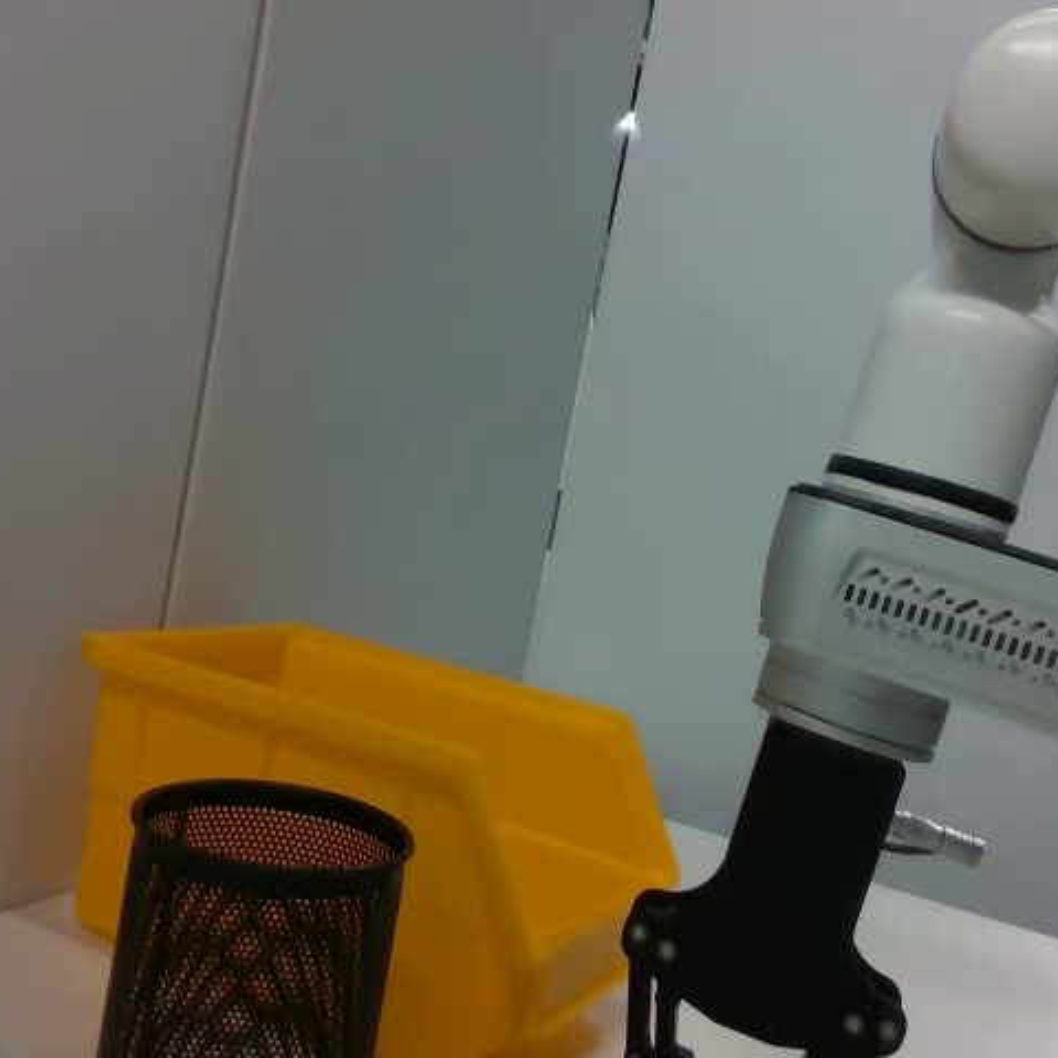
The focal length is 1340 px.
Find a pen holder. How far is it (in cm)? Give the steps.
Pixel: (265, 913)
Endpoints: (122, 910), (391, 949)
Size in pixels = √((391 − 122)² + (949 − 910)²) = 272 px
Physical size ≈ 7.6 cm
Depth = focal length × physical size ÷ size in pixels = 1340 × 7.6 ÷ 272 = 37.4 cm
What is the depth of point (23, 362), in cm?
51.6
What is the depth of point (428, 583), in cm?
83.2
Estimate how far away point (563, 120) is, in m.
0.87
